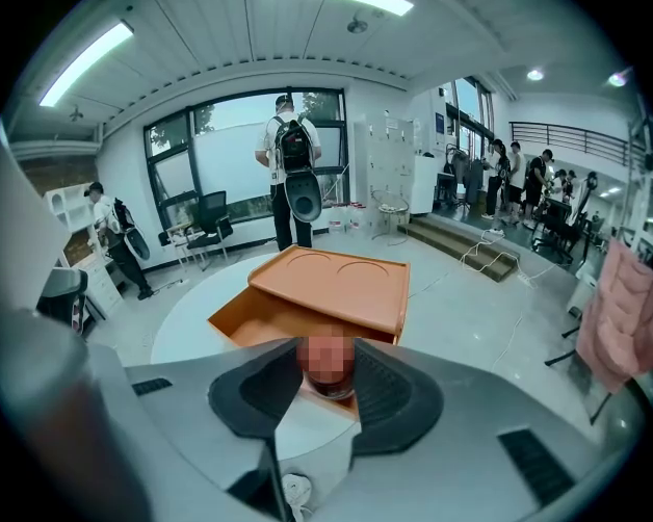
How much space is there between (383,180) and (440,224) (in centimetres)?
124.1

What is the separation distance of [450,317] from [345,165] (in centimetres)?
288.6

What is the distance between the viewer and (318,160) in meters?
2.580

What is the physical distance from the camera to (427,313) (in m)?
1.056

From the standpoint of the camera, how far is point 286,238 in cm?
171.8

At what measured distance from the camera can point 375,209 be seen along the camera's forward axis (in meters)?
2.393

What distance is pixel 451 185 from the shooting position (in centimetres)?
297.4

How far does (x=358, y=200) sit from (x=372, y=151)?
0.852 m

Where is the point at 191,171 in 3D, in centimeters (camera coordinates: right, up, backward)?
(-230.1, 154.4, -197.3)

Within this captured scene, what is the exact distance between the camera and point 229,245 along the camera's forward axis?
2.514m

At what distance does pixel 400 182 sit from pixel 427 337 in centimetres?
240.7

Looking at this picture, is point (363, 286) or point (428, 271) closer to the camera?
point (363, 286)

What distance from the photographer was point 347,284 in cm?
23.5

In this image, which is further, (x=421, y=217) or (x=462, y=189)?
(x=462, y=189)

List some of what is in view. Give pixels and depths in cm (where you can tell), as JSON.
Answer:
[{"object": "box", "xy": [336, 277], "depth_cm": 25.5}, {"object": "windows", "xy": [232, 133]}, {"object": "small bottle", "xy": [328, 389]}, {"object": "backpack", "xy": [294, 164]}]

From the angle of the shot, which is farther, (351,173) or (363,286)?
(351,173)

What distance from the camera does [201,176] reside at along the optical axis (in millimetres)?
2095

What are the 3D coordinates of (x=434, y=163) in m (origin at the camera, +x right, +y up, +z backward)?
(1.938, 1.757, -2.237)
